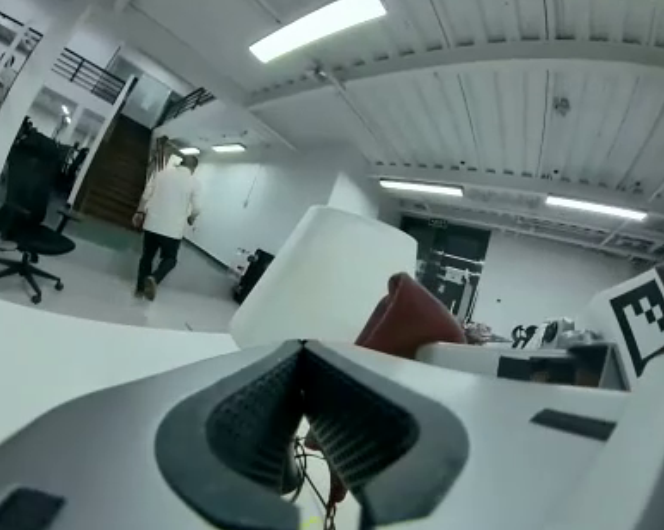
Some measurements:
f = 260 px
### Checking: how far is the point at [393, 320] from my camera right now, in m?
0.186 meters or so.

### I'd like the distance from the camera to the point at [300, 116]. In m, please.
That's 3.209 meters.

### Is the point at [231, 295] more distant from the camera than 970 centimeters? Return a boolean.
false

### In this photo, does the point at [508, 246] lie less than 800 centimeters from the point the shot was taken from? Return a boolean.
true

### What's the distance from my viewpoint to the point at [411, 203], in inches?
About 196.7 inches from the camera.

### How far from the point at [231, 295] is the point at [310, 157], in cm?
Roughly 254.9 centimeters in a straight line.

